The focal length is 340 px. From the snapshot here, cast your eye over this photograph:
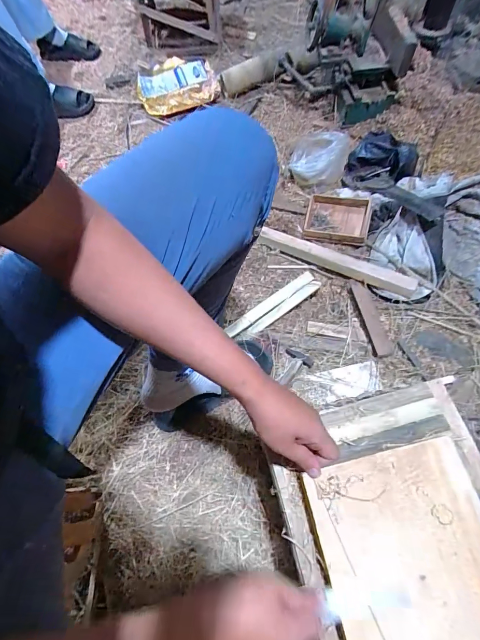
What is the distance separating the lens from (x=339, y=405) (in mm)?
490

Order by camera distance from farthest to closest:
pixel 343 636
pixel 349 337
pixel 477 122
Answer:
pixel 477 122 > pixel 349 337 > pixel 343 636

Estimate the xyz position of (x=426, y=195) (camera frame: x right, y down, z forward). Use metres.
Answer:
(0.462, -0.309, 0.845)

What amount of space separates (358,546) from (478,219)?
0.825 m

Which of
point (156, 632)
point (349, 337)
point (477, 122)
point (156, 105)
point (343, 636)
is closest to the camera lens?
point (156, 632)

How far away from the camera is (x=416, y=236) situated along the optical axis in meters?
0.818

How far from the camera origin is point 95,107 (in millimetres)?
1231

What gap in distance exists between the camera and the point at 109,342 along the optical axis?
15.11 inches

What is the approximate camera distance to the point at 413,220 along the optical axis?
0.824 metres

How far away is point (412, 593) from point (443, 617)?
0.034 metres

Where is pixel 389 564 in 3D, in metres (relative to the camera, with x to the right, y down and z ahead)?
(0.165, 0.271, 0.377)

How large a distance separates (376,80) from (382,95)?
0.239ft

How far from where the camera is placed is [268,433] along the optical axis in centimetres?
37.4

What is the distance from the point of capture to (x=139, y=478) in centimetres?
67.3

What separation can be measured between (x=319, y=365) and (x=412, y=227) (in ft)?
1.337

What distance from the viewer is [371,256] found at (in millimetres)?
855

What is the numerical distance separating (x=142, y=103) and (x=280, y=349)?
104.6cm

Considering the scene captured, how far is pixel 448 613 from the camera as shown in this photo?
0.353 meters

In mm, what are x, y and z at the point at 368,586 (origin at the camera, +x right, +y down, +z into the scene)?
(140, 290, 371)

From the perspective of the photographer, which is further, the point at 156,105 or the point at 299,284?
the point at 156,105

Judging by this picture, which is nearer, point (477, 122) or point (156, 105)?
point (477, 122)

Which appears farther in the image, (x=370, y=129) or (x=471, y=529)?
(x=370, y=129)

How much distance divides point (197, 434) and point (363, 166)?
0.830 meters
